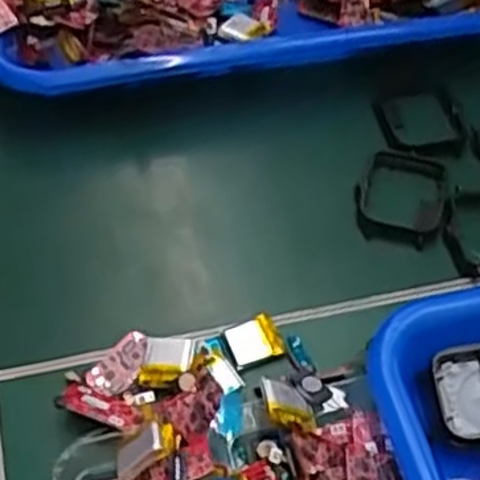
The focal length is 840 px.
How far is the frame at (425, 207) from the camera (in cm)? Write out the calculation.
Opposite edges: (400, 151), (400, 243)
Physical size ≈ 4.0 cm
Size in the image = 243 − 151 = 92 px
Distance = focal length × physical size ÷ size in the image = 840 × 4.0 ÷ 92 = 36.5 cm
